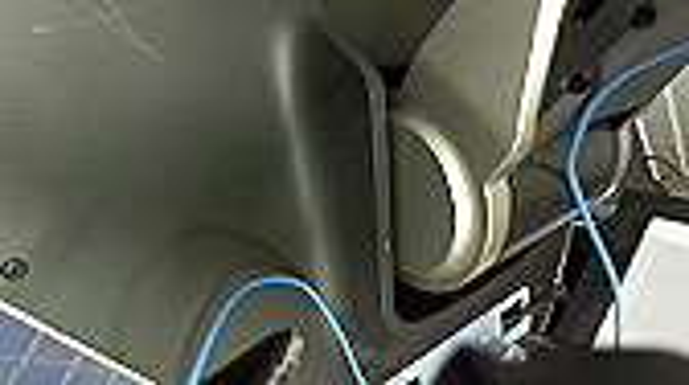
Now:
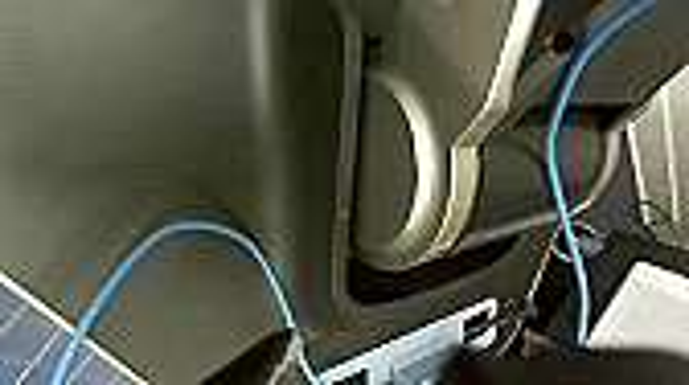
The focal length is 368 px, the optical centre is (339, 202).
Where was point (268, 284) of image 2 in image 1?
[326, 320]
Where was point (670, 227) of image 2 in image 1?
[682, 180]
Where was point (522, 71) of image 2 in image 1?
[543, 113]
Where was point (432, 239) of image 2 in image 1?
[477, 261]
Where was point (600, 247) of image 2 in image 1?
[614, 209]
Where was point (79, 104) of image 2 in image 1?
[143, 193]
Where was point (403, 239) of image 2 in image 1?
[449, 264]
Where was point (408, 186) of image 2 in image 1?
[447, 219]
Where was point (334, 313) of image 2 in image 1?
[385, 333]
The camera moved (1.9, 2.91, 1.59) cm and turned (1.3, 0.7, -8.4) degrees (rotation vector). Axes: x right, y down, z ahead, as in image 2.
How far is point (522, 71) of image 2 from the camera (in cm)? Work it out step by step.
In image 1: (543, 113)
Lens distortion: small
With the camera's turn undone = (543, 113) rotated by (-1.3, -0.7, 8.4) degrees = (546, 152)
Shift in y = 152 − 71 = 81 px
Pixels from centre = 152 − 202 = -50 px
Depth = (focal length × move down − pixels from centre × move ahead) / shift = (368 × 2.91 − (-50) × 1.59) / 81 = (1070.88 − (-79.5)) / 81 = 1150.38 / 81 = 14.2 cm
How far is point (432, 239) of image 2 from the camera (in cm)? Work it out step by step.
In image 1: (477, 261)
Lens distortion: small
With the camera's turn undone = (477, 261) rotated by (-1.3, -0.7, 8.4) degrees = (462, 289)
Shift in y = 289 − 239 = 50 px
Pixels from centre = 289 − 202 = 87 px
Depth = (focal length × move down − pixels from centre × move ahead) / shift = (368 × 2.91 − 87 × 1.59) / 50 = (1070.88 − 138.33) / 50 = 932.55 / 50 = 18.7 cm
